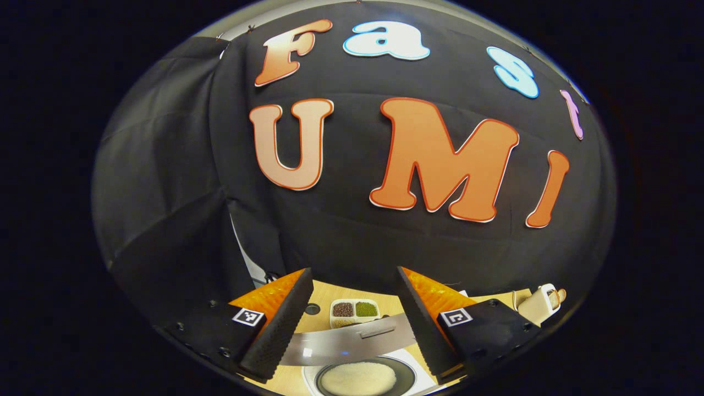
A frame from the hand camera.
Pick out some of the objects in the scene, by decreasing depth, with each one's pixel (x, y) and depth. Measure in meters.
1. green beans: [362, 309]; 0.465 m
2. white divided container: [335, 322]; 0.406 m
3. orange letter: [311, 113]; 0.386 m
4. orange letter: [421, 141]; 0.347 m

